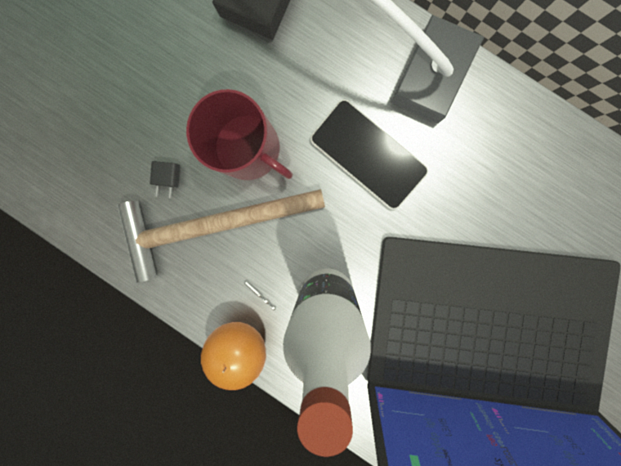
camera depth of the mug at x=234, y=136 (cm): 47.9
Euclidean the phone at x=368, y=154–the mug at x=234, y=136 (cm): 18.6
the plug at x=164, y=176 z-depth (cm): 47.4
depth difference (the phone at x=368, y=154 farther than the surface at x=289, y=347) (cm): 17.8
the hammer at x=202, y=226 observed depth (cm): 46.8
the surface at x=604, y=302 depth estimate (cm): 46.1
the surface at x=537, y=406 z-depth (cm): 46.9
